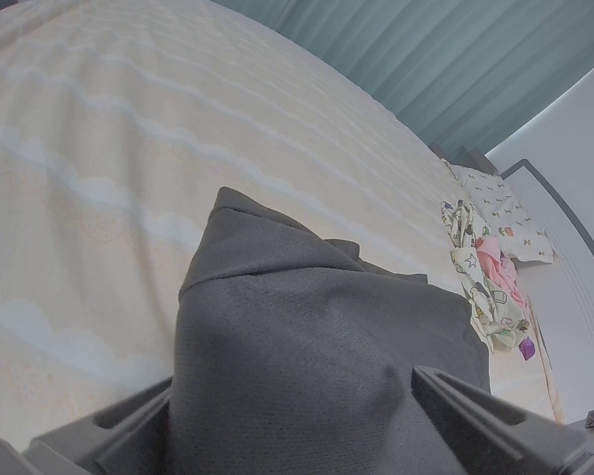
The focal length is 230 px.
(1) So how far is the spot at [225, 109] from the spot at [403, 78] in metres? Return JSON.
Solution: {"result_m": 1.453}
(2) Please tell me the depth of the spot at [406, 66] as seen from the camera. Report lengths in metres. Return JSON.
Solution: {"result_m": 1.089}
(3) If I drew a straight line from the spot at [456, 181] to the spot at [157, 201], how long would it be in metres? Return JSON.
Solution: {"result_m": 1.272}
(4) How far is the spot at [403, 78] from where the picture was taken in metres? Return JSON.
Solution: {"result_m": 1.147}
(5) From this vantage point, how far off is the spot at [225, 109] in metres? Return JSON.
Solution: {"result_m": 0.208}
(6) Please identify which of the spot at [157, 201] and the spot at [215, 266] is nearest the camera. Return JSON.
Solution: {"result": "spot at [215, 266]"}
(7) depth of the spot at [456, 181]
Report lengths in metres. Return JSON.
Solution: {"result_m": 0.988}
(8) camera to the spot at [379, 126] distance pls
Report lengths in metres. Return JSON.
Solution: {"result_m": 0.593}
